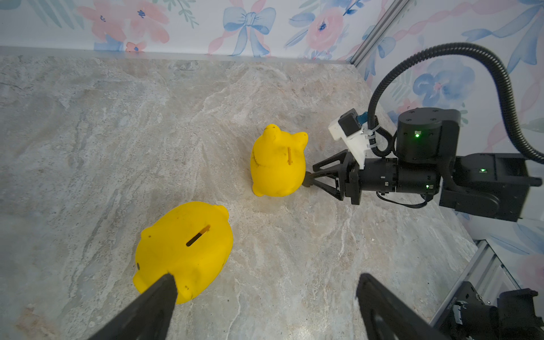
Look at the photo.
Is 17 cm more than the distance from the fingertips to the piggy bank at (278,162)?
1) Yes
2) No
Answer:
2
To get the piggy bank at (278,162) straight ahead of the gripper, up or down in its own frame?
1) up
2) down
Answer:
2
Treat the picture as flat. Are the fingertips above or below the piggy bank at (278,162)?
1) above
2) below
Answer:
2
